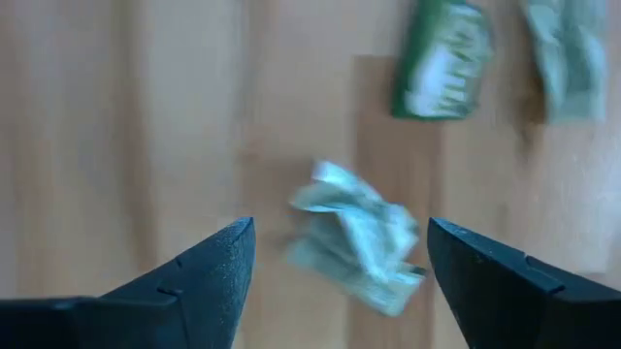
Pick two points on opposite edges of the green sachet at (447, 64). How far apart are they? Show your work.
Actual size ≈ 3.5 cm
Endpoints: (404, 52), (482, 74)
Size in pixels = √((482 - 404)² + (74 - 52)²) = 81 px
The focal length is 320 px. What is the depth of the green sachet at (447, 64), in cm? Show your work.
Depth = focal length · actual size / size in pixels = 320 · 3.5 / 81 = 13.8 cm
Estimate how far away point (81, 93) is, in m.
0.129
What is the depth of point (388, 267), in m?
0.138
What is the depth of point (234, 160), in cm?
13.8
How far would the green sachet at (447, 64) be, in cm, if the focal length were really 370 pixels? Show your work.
Depth = focal length · actual size / size in pixels = 370 · 3.5 / 81 = 16.0 cm
